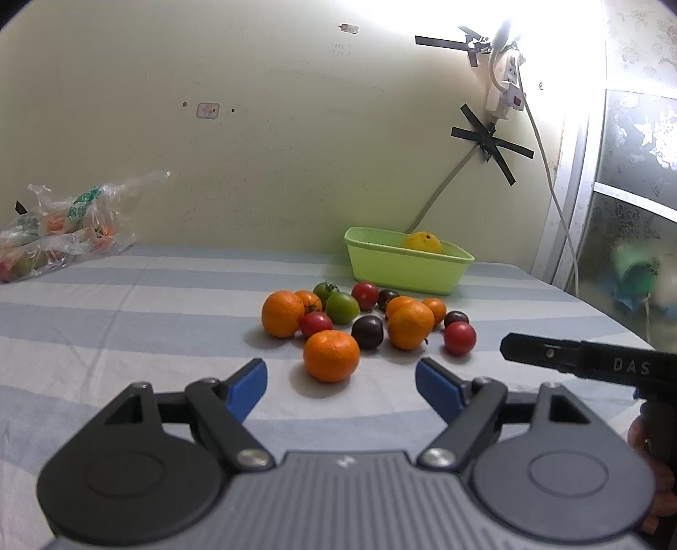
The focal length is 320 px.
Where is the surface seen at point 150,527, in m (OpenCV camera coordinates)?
(-0.033, 0.040, 0.034)

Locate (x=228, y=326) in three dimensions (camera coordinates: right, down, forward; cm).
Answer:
(-10.0, 3.1, 25.7)

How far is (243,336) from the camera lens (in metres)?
0.248

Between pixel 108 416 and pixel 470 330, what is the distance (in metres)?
0.263

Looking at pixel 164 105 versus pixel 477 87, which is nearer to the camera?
pixel 164 105

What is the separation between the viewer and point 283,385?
20.2cm

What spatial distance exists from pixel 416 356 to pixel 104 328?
0.272 meters

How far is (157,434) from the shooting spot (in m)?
0.061

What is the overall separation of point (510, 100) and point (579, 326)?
40.5 centimetres

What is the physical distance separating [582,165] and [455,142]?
14.91 inches

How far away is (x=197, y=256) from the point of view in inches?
16.53

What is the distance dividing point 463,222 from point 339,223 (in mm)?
259

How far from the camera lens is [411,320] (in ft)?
0.814

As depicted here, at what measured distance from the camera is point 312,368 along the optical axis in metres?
0.203

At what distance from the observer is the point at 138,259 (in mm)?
371

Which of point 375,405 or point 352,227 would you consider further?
point 352,227

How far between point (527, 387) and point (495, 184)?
488mm

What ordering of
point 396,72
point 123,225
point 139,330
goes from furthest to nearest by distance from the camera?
point 396,72 > point 123,225 > point 139,330

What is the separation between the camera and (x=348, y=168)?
0.488m

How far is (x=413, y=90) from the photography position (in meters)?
0.454

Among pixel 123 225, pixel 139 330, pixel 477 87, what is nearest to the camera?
pixel 139 330

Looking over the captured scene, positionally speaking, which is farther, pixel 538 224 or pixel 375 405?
pixel 538 224

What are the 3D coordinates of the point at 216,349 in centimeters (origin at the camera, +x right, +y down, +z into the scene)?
(-9.9, 4.5, 22.4)
